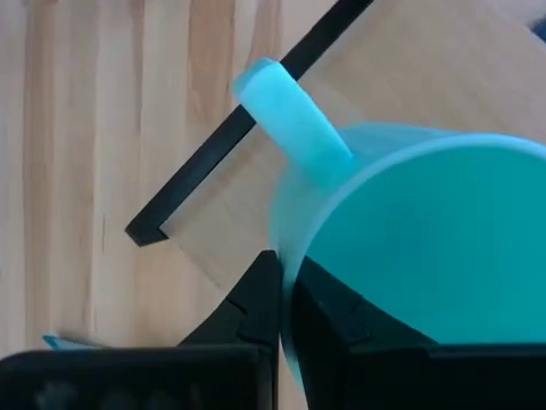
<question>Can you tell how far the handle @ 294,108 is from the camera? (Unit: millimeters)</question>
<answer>Roughly 92 mm.</answer>
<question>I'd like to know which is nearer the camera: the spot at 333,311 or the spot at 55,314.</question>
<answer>The spot at 333,311.</answer>
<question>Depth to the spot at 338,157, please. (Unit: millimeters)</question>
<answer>Roughly 98 mm.</answer>
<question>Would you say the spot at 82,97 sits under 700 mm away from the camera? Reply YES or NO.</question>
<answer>YES.</answer>
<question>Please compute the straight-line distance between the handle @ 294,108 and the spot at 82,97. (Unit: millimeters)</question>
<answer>Roughly 332 mm.</answer>
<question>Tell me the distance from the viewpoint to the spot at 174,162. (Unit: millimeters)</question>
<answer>Roughly 346 mm.</answer>
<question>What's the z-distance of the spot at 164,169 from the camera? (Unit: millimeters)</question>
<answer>Roughly 346 mm.</answer>
